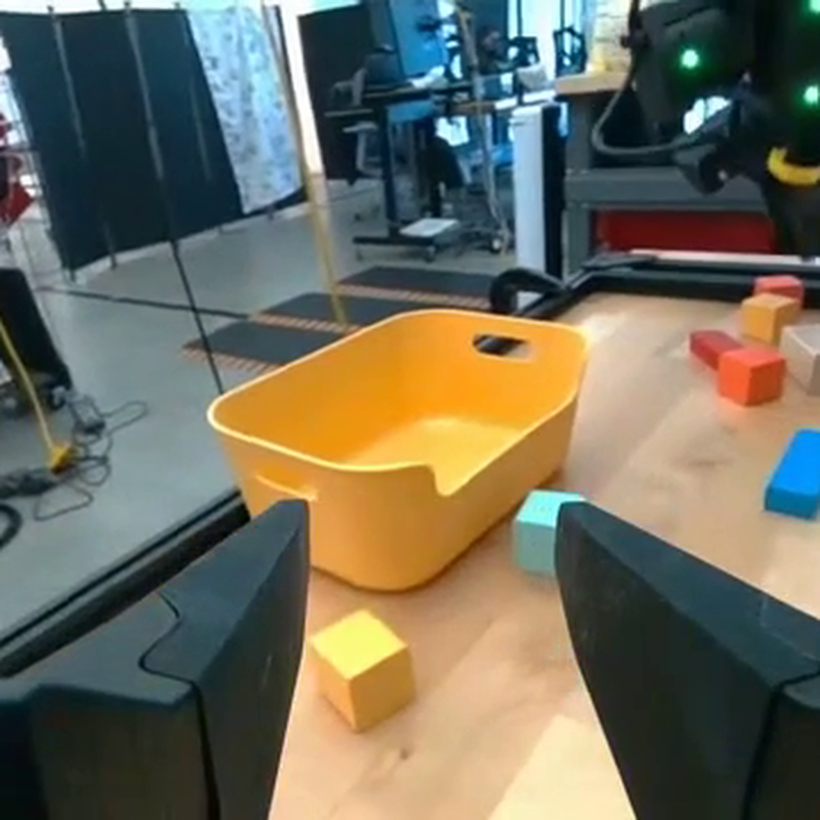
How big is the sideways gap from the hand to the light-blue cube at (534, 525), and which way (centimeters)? Just about 7.0 cm to the right.
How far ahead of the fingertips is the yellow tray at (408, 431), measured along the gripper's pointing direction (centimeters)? I'd say 38.1 cm.
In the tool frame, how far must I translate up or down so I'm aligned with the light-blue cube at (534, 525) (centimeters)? Shift 11.4 cm down.
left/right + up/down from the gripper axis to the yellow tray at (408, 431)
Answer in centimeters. You'd move 1.8 cm to the right and 12.8 cm down.
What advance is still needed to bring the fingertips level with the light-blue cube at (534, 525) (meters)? 0.220 m along the approach axis.
